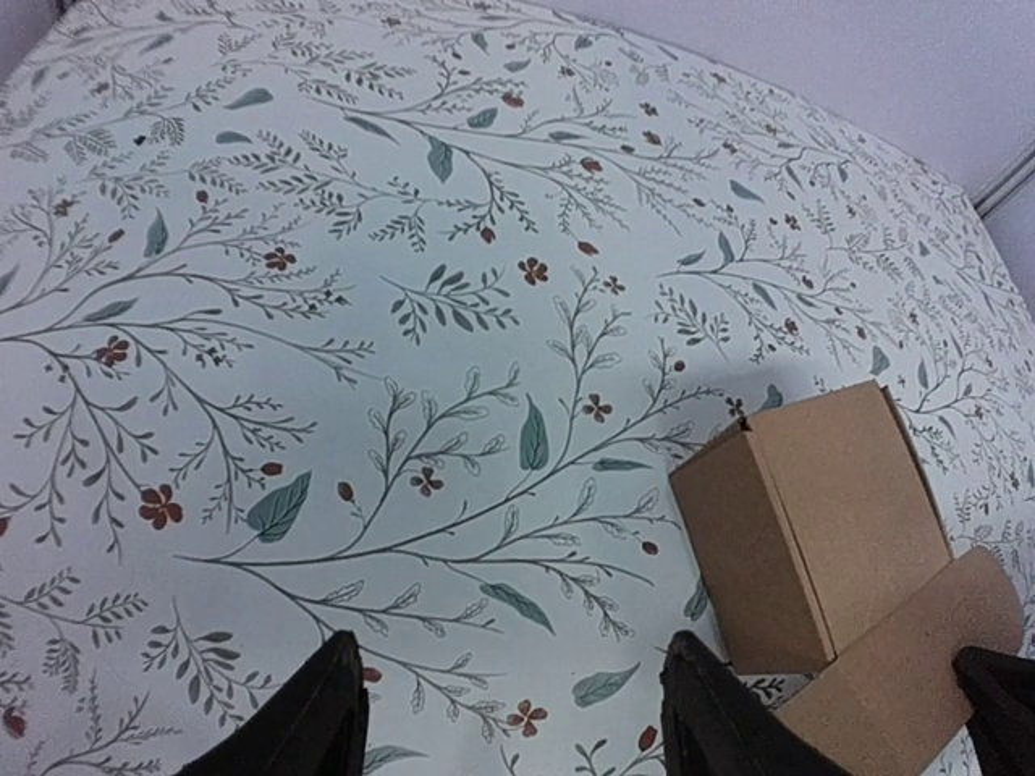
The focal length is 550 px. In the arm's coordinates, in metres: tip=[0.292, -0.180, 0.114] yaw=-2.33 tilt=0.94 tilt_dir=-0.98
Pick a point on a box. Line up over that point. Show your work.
Box: pixel (806, 505)
Spot straight below the gripper: (429, 652)
Gap right in the image ~ 0.134 m
Gap up in the image ~ 0.049 m
Image right, in the arm's axes = (cos(yaw), sin(yaw)) = (cos(-2.33), sin(-2.33)) = (-0.688, -0.725)
Image up, in the arm's axes = (-sin(yaw), cos(yaw)) = (0.725, -0.688)
Move = gap right * image right + gap up * image up = 0.134 * (-0.688, -0.725) + 0.049 * (0.725, -0.688) = (-0.057, -0.131) m
New position = tip + move = (0.292, -0.180) + (-0.057, -0.131) = (0.235, -0.311) m
Length of the move = sqrt((-0.057)**2 + (-0.131)**2) = 0.143 m
Already lined up (within 0.02 m)? 0.143 >= 0.02, so no
